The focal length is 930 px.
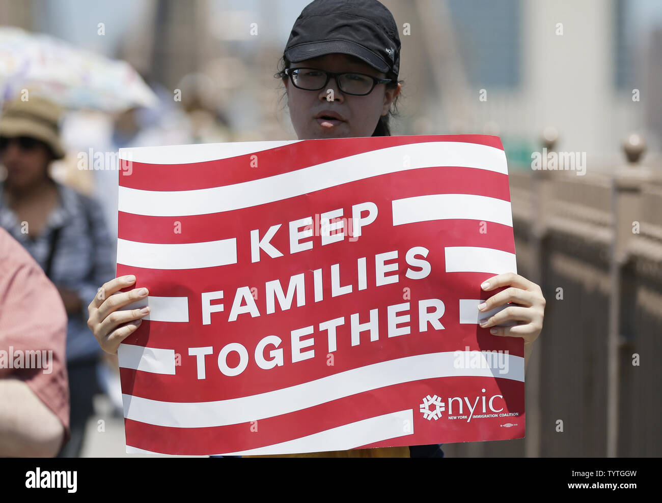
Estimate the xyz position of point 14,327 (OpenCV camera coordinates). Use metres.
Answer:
(-0.82, 0.20, 2.40)

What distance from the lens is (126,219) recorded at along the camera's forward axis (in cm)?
250

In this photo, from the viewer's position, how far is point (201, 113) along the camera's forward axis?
1180cm

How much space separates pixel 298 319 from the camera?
8.00 feet

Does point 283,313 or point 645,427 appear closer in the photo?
point 283,313

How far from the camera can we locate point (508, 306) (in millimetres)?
2396

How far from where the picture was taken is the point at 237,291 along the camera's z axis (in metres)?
2.45

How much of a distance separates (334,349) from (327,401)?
0.45ft

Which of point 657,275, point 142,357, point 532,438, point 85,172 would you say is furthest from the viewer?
point 85,172

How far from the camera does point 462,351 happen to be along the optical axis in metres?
2.44

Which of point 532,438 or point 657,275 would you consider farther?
point 532,438

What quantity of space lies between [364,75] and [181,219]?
627 mm

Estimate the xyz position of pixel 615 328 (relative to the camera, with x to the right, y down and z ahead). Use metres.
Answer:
(1.35, 0.37, 4.39)

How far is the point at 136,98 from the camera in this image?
6.01 m

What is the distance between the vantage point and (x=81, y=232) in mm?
5227

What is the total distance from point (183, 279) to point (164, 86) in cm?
4010

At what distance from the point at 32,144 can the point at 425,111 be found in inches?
1197

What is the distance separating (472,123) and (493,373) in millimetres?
17163

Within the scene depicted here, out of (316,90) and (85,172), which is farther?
(85,172)

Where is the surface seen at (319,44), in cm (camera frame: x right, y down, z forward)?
(-3, -55, 245)

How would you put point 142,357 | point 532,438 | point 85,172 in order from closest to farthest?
point 142,357, point 532,438, point 85,172

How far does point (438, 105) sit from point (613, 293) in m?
27.1

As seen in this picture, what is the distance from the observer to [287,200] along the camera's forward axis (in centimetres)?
247
